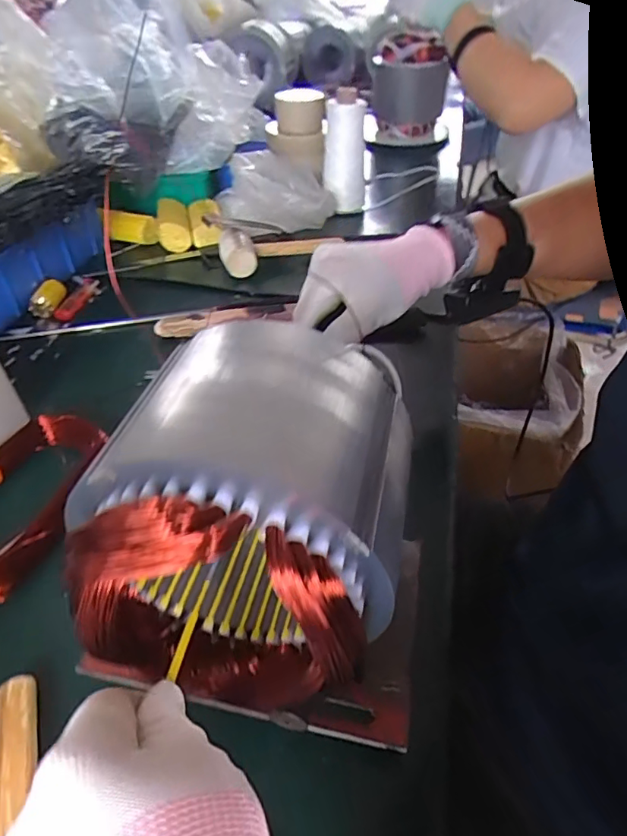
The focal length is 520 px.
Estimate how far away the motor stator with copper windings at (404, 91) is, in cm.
110.0
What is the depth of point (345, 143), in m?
0.773
